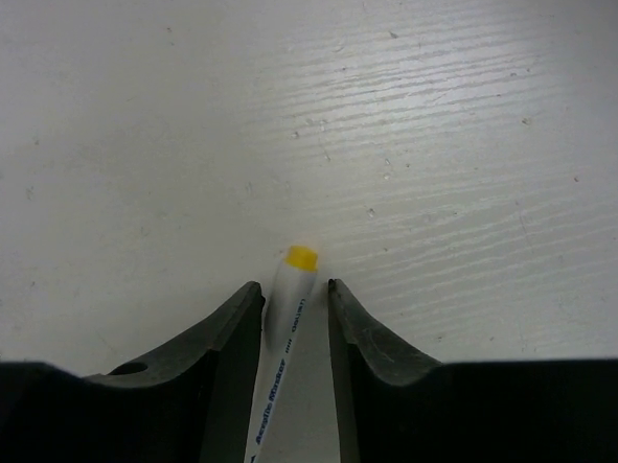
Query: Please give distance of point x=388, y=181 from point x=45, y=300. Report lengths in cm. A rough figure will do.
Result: 14 centimetres
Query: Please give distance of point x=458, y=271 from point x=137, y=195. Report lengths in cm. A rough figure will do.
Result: 12 centimetres
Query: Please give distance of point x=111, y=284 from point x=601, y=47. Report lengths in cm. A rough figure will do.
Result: 20 centimetres
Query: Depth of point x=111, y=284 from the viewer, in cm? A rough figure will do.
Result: 15 centimetres
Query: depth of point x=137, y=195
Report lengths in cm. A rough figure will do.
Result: 15 centimetres
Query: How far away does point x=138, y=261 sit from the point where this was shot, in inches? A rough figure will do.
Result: 6 inches
